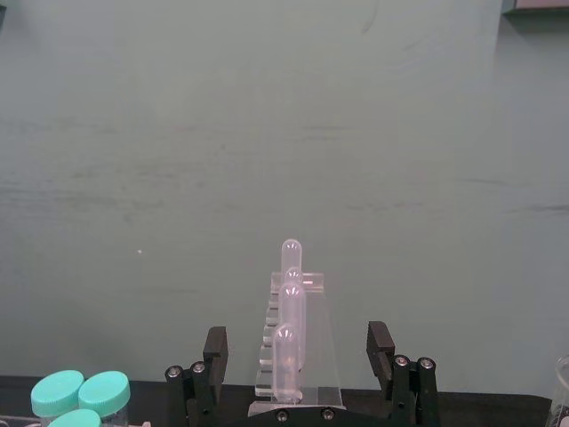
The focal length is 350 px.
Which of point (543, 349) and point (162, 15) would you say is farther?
point (543, 349)

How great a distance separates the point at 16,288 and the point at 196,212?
41.9 cm

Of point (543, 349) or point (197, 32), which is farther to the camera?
point (543, 349)

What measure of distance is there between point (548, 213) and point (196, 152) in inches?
25.05

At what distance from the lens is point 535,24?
1.782ft

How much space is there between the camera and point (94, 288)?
70.5 cm

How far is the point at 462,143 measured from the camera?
590 mm

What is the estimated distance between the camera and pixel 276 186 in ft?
2.05

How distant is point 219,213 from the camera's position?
64.6 cm

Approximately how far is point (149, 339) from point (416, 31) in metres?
0.77

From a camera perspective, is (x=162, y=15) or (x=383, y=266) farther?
(x=383, y=266)

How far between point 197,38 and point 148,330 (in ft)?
1.88

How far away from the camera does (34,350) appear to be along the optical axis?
75.6 centimetres

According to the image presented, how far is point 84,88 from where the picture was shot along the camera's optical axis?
59.3 cm

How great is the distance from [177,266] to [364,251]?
36.2cm

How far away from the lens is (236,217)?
0.65 meters

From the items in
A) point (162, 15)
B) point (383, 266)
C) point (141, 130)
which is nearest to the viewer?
point (162, 15)

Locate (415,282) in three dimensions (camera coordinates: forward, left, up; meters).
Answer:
(0.667, -0.253, -0.130)

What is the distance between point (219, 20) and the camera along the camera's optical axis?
55.3 centimetres

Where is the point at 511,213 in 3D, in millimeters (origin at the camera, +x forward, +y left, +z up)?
(620, -408, 1)

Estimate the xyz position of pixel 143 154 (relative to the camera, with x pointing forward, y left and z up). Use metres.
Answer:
(0.621, 0.248, 0.107)

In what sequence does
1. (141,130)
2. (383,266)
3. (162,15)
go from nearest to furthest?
(162,15) → (141,130) → (383,266)

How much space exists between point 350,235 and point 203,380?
21.32 inches
